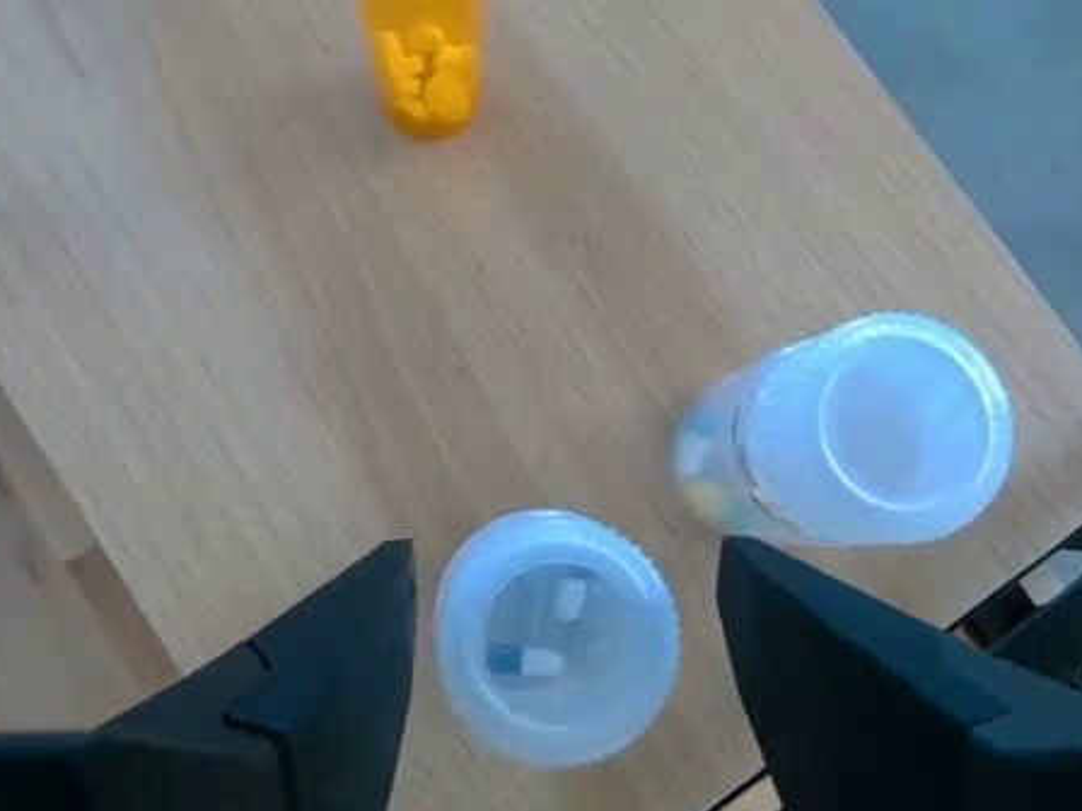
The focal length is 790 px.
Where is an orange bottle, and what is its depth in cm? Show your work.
Pixel: (426, 59)
Endpoints: (375, 69), (481, 69)
Size in the image = 481 − 375 = 106 px
Real size ≈ 2.2 cm
Depth = focal length × real size / size in the image = 790 × 2.2 / 106 = 16.4 cm
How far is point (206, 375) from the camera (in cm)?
16.3
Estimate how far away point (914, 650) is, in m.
0.071
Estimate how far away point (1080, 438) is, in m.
0.169
